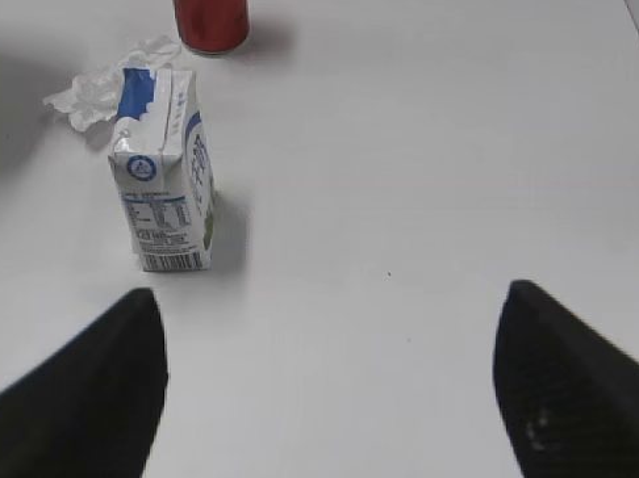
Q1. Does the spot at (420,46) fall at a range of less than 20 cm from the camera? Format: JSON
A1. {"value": false}

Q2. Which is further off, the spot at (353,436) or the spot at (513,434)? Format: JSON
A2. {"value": "spot at (353,436)"}

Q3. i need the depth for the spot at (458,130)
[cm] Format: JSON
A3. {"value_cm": 46.0}

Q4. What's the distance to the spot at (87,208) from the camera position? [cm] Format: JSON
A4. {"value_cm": 40.9}

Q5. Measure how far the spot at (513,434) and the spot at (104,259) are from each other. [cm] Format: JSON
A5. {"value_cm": 31.7}

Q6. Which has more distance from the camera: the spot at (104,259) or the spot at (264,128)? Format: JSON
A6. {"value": "spot at (264,128)"}

